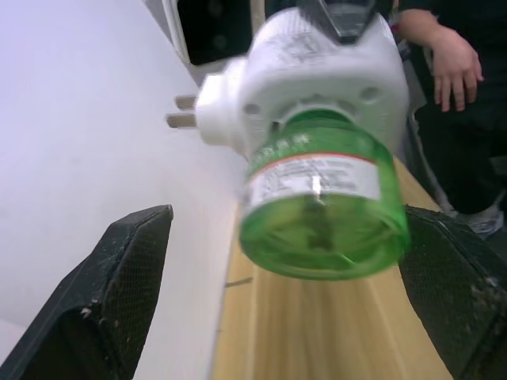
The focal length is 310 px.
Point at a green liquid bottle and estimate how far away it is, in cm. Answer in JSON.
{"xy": [298, 174], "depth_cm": 7.2}
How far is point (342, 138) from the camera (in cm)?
7.7
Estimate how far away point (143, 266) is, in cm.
7.5
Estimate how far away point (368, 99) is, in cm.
8.8
